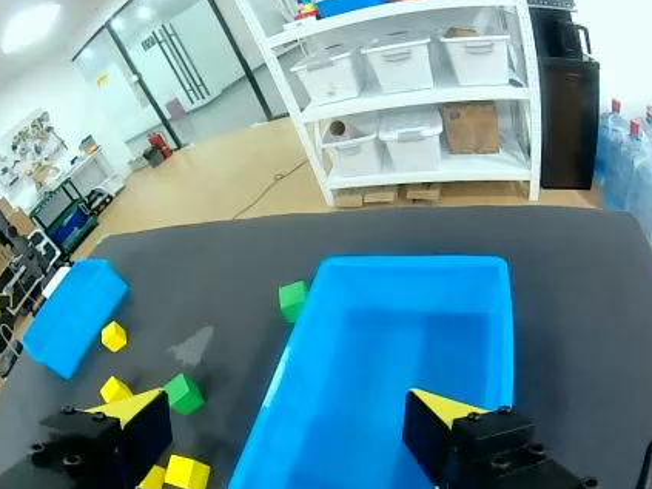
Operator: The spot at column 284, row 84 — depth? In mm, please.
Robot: The camera is 1395 millimetres from the spot at column 284, row 84.
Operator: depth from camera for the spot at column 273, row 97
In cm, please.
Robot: It's 319.4 centimetres away.
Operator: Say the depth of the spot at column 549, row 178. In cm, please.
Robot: 130.4 centimetres, roughly.
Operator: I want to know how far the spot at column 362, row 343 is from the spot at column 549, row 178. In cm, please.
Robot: It comes to 152.2 centimetres.
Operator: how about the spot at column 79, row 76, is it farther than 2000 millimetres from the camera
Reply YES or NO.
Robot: YES
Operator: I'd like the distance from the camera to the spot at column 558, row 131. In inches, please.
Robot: Roughly 45.0 inches from the viewpoint.
